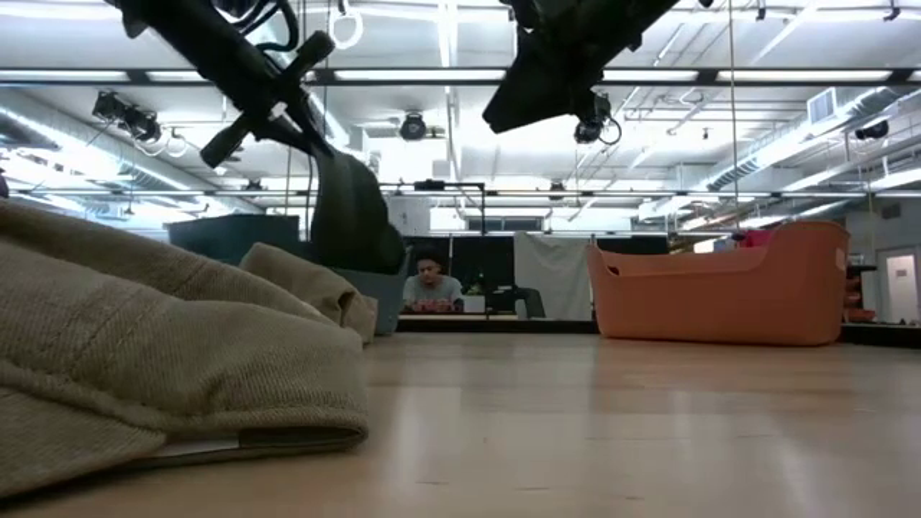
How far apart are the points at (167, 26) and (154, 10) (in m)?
0.015
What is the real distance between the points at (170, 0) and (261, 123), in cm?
12.4
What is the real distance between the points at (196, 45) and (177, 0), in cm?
3.8
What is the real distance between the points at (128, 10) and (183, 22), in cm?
4.3
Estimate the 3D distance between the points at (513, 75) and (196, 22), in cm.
29.6
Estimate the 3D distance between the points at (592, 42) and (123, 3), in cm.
41.2
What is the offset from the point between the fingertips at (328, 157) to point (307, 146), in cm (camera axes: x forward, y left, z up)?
-2.4, 1.7, 0.7
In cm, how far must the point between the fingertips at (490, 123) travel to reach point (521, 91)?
4.5
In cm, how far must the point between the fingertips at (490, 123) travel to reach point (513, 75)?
4.7
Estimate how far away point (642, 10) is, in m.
0.378
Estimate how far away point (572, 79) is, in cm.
44.3
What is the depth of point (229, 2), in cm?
46.1
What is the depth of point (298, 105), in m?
0.477
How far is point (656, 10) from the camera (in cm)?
38.4
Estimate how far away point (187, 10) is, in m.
0.428
